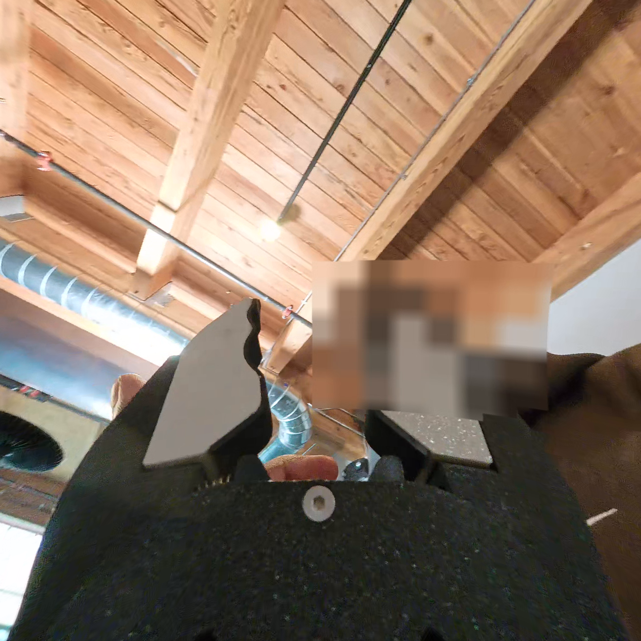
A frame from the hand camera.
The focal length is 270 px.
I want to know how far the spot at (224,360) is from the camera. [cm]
8.8 cm, roughly.

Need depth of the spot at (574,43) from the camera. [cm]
146.9 cm, roughly.

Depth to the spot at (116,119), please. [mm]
Roughly 1855 mm.

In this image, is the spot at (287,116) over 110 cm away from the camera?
Yep

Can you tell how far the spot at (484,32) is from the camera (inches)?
57.7 in from the camera.

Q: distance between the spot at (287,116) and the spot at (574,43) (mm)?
That's roughly 1632 mm.

